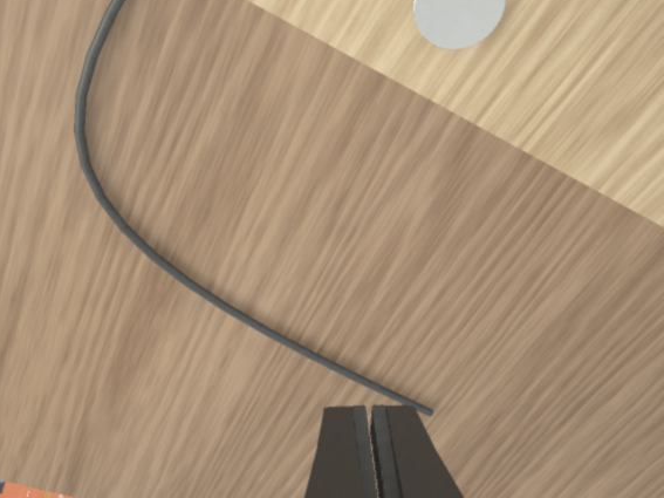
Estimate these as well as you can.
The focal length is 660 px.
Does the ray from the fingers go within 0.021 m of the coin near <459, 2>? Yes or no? No.
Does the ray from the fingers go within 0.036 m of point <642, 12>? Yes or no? No.
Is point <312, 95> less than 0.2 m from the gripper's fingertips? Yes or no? Yes.
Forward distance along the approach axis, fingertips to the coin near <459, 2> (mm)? ~117 mm.
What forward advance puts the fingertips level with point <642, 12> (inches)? ~5 in.
